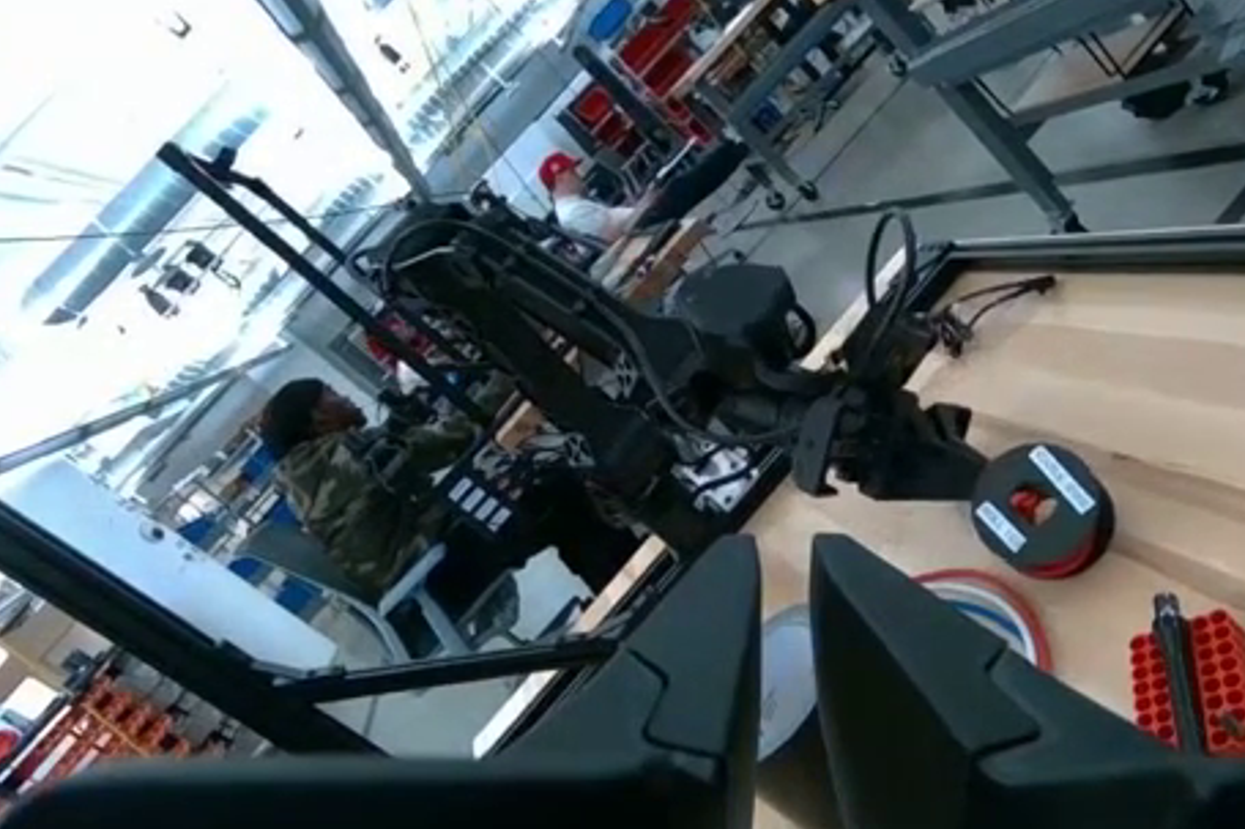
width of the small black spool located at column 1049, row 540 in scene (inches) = 2.6
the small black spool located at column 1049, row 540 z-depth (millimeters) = 475
